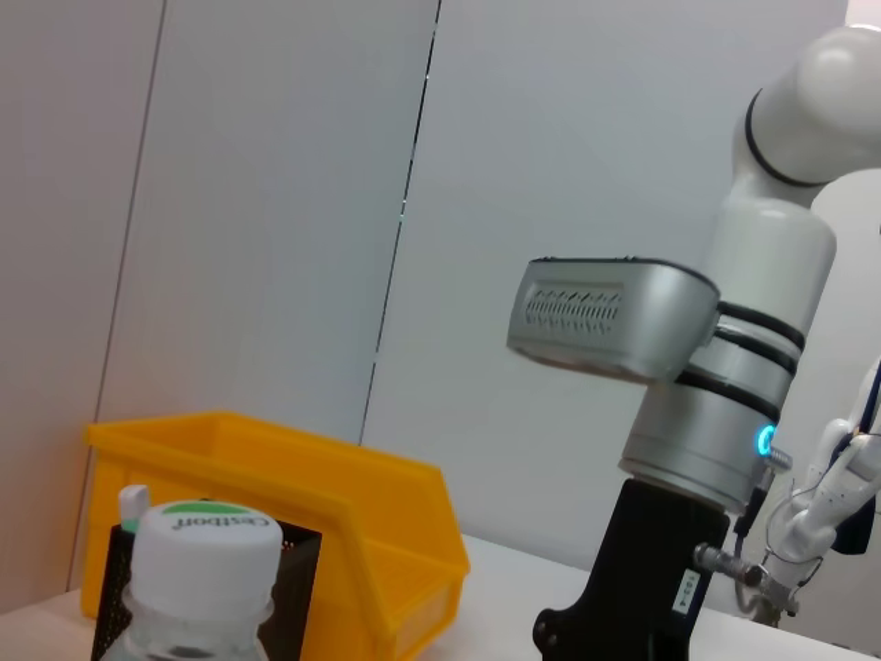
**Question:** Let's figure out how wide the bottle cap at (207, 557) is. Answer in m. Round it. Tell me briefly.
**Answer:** Edge to edge, the bottle cap at (207, 557) spans 0.03 metres.

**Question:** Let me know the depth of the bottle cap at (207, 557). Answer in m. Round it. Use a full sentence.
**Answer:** The bottle cap at (207, 557) appears at a camera distance of 0.18 metres.

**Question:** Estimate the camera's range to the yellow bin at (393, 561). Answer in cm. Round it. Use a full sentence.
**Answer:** The distance from the camera to the yellow bin at (393, 561) is 59 centimetres.

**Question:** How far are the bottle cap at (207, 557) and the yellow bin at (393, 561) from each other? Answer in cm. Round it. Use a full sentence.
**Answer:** The yellow bin at (393, 561) lies at a distance from the bottle cap at (207, 557) of about 42 centimetres.

